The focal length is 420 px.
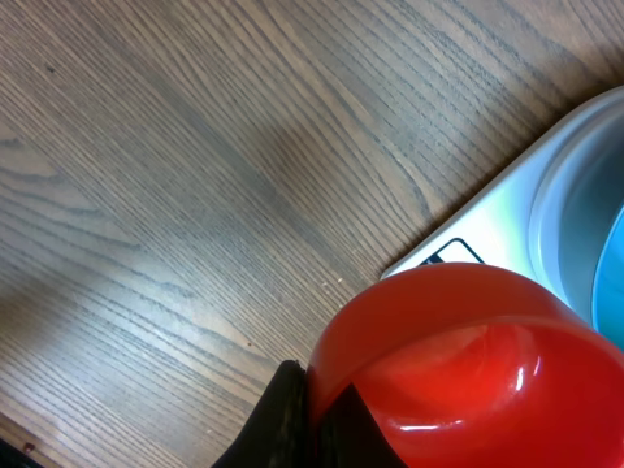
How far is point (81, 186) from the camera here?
0.874 feet

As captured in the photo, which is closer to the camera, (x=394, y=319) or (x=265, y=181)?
(x=394, y=319)

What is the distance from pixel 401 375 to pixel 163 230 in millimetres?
212

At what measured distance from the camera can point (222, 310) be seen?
0.960 ft

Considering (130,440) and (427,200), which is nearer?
(427,200)

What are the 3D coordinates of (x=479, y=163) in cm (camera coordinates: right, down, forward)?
(10.3, -4.4, 25.9)

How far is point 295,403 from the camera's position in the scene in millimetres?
74

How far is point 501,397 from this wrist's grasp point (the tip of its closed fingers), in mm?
48

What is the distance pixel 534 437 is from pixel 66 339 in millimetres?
305

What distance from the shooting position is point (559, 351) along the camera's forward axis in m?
0.093

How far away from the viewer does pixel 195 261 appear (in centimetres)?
28.2

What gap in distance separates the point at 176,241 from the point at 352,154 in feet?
0.417

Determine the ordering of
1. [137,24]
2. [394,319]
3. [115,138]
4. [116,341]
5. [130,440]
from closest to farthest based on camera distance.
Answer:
[394,319] < [137,24] < [115,138] < [116,341] < [130,440]

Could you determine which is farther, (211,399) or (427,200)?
(211,399)

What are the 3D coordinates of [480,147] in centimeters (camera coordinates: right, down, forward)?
(10.3, -5.3, 25.6)

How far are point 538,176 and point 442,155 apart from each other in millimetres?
55

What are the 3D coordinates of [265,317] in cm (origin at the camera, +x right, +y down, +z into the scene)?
(-3.2, 5.8, 29.4)

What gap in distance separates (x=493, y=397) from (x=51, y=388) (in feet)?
1.075

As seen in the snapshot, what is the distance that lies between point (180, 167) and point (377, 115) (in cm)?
12.4

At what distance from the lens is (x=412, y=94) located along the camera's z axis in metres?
0.247

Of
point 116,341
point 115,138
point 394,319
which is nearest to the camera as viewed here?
point 394,319

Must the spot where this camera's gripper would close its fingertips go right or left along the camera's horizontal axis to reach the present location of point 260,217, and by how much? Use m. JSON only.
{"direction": "left", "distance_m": 0.033}

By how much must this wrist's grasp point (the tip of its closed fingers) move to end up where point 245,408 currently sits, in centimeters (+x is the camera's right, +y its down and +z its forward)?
(-5.1, 9.8, 22.4)

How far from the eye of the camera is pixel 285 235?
0.275 m

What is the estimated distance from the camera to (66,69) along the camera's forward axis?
245mm

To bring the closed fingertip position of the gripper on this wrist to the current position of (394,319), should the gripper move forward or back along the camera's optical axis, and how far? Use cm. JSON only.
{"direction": "back", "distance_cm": 1.7}

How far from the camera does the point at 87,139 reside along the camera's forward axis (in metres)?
0.257
